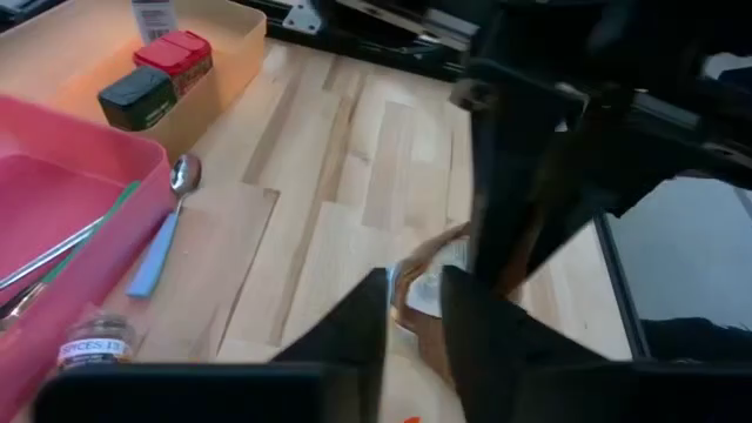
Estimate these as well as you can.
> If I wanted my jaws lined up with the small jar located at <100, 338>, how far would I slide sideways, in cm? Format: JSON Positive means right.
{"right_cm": -19.1}
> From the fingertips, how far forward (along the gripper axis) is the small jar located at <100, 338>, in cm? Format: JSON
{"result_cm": 10.4}
